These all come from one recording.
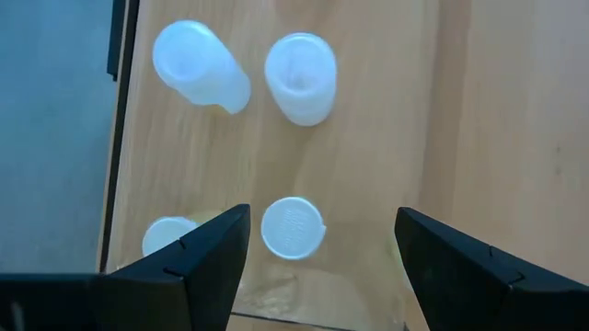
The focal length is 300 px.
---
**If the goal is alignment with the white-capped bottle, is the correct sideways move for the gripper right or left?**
left

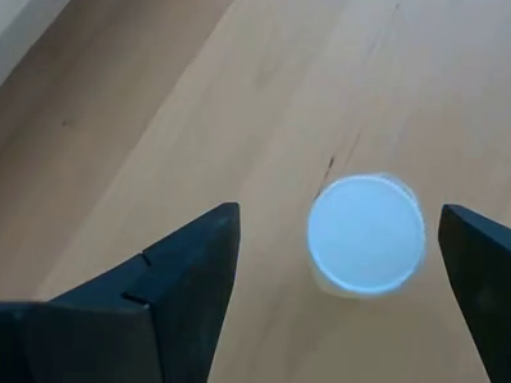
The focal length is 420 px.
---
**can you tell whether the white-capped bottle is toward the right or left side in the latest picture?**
right

